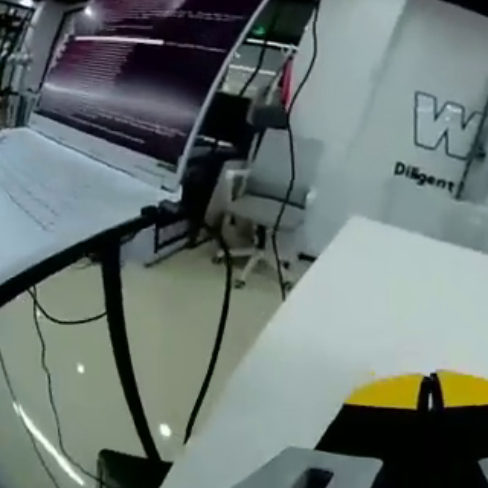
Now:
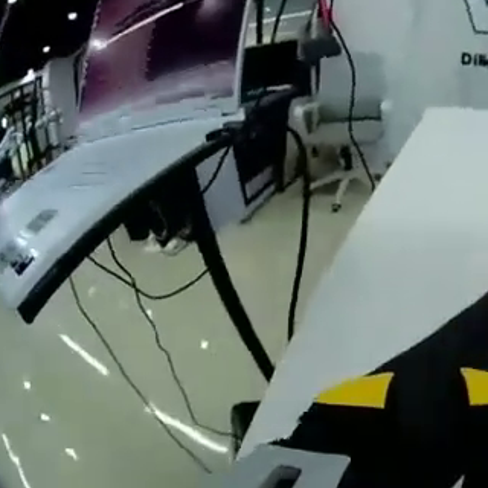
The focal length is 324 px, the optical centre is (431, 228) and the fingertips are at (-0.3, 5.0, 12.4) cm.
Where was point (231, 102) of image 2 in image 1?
[173, 178]
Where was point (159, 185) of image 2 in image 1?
[89, 242]
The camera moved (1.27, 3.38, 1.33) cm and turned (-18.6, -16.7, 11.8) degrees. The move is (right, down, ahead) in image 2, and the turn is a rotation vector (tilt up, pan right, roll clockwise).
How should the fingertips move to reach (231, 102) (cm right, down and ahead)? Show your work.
Same point in image 1: (173, 178)
Lens distortion: too large to triangulate
Depth by eye ≈ 22.6 cm
Right of the camera ≈ -17.3 cm
Down from the camera ≈ -10.9 cm
From the fingertips = (right, down, depth) − fingertips = (-17.3, -10.9, 22.6) − (-0.3, 5.0, 12.4) = (-17.0, -15.9, 10.2) cm
Between the fingers? no
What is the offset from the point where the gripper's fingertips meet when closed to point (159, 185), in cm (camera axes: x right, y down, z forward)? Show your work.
Same point in image 1: (89, 242)
Lens distortion: too large to triangulate
Depth by eye ≈ 15.2 cm
Right of the camera ≈ -17.5 cm
Down from the camera ≈ -2.8 cm
From the fingertips = (right, down, depth) − fingertips = (-17.5, -2.8, 15.2) − (-0.3, 5.0, 12.4) = (-17.2, -7.8, 2.8) cm
Between the fingers? no
